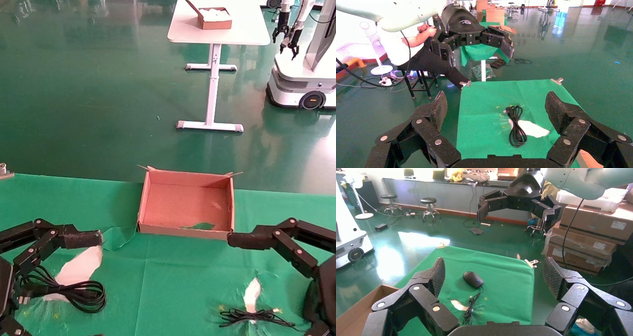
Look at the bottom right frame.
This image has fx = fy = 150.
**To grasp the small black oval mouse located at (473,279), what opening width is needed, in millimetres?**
60 millimetres, roughly.

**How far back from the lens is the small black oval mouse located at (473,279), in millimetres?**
Its depth is about 691 millimetres.

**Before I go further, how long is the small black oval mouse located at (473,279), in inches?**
My estimate is 3.8 inches.

